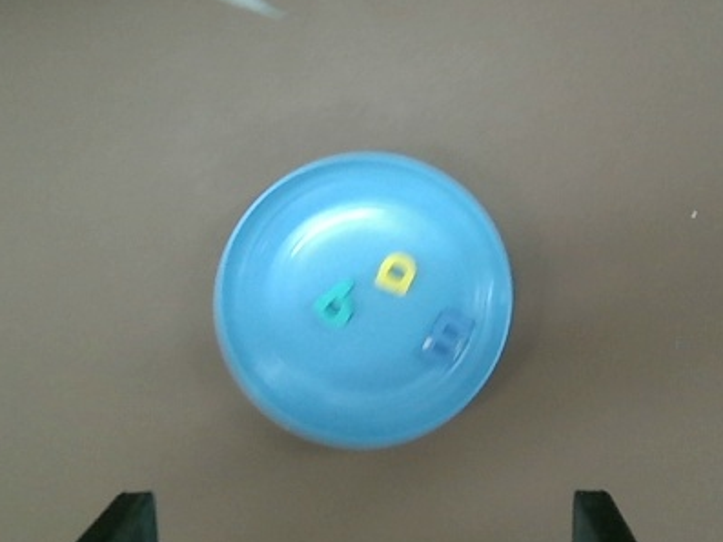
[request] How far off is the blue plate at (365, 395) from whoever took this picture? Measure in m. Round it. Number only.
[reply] 0.50
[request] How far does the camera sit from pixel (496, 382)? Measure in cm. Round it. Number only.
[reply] 51
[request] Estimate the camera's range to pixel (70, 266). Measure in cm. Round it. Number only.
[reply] 50
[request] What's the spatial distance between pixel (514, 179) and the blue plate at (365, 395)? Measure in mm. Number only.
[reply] 185
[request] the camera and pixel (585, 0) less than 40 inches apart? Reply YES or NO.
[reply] YES.
